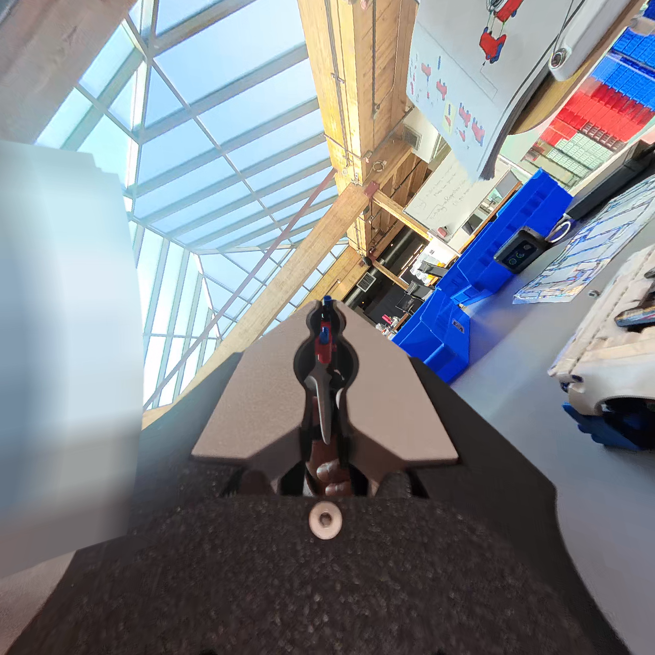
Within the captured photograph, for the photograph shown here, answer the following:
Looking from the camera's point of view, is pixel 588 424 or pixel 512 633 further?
pixel 588 424

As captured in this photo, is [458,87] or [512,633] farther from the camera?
[458,87]

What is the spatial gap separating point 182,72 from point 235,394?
533.2cm

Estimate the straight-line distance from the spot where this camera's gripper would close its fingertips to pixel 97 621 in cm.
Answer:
13.1

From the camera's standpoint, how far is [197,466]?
62mm

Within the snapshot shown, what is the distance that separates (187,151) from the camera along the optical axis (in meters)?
4.730

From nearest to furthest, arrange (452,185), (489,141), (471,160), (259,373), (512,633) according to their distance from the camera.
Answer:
1. (512,633)
2. (259,373)
3. (489,141)
4. (471,160)
5. (452,185)

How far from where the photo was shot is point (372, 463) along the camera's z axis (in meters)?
0.070

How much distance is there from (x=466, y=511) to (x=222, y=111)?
18.966 feet

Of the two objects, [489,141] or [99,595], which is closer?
[99,595]

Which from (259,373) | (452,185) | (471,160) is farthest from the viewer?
(452,185)

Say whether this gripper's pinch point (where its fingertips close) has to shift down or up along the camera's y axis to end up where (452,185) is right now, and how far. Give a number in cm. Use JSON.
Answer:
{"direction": "up", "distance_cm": 145.1}

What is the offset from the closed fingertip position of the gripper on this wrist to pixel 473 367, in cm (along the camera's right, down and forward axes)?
(21.6, 7.3, 25.3)

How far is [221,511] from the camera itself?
5.1 centimetres

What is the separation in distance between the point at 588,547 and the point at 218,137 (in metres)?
6.087

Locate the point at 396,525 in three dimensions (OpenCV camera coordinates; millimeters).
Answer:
(12, 35, 49)

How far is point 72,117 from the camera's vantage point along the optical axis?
316.4cm

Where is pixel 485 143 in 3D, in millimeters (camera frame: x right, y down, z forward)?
(175, -204, 305)

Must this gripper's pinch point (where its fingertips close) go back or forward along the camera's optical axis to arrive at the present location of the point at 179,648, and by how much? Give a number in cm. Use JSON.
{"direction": "back", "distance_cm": 11.6}

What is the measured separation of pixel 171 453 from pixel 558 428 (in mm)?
233

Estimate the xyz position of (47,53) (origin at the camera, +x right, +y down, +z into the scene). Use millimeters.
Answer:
(-1361, -1333, 1338)

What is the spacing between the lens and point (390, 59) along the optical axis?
4.290 m

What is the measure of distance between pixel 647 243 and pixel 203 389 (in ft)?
1.274

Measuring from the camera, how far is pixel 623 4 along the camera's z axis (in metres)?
0.191

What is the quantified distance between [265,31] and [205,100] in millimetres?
1231

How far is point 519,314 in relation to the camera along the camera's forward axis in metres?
0.397

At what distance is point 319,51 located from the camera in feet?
11.909
